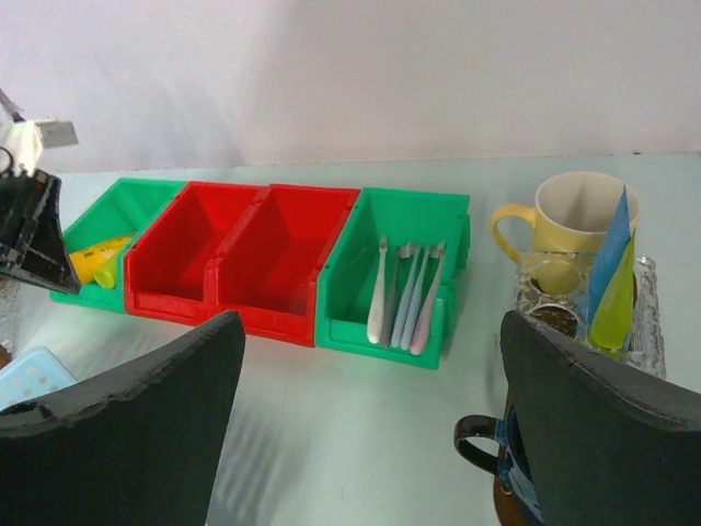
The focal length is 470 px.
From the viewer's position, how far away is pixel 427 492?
0.366 meters

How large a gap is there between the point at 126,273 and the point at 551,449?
51.7 centimetres

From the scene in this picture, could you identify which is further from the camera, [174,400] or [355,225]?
[355,225]

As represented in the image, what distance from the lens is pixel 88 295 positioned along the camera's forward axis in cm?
55.9

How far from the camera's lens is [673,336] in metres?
0.412

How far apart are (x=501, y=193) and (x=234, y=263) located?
343 millimetres

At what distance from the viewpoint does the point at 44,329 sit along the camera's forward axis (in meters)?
0.596

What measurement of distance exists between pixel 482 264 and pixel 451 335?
10.2 centimetres

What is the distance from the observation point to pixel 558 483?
10.1 cm

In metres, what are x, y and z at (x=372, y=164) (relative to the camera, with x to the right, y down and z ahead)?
(0.035, -0.147, 0.710)

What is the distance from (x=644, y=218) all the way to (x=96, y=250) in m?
0.647

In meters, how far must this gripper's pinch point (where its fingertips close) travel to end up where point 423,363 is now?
0.275

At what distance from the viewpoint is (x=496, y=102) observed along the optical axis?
0.621 meters

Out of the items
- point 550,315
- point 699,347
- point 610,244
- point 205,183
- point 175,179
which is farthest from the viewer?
point 175,179

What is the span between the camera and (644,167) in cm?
57.9

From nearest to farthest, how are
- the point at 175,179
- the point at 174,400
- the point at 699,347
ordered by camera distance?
the point at 174,400, the point at 699,347, the point at 175,179

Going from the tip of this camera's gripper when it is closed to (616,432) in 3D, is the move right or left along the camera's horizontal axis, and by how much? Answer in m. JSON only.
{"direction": "right", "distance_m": 0.038}

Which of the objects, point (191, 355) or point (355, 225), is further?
point (355, 225)

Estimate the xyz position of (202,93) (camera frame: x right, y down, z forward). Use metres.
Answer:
(-0.223, -0.255, 0.720)

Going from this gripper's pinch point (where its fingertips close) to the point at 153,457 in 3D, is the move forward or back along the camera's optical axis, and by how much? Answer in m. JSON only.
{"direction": "back", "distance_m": 0.058}

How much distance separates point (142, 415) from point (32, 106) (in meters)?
0.937

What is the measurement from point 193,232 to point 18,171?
0.218m

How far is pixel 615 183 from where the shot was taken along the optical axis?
38.1 centimetres

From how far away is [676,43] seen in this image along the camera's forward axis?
1.701 ft

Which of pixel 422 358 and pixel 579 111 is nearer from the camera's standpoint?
pixel 422 358

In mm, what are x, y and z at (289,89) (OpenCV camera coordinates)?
(-86, -249, 680)

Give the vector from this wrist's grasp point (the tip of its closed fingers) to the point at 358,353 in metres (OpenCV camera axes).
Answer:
(0.002, 0.066, 0.286)
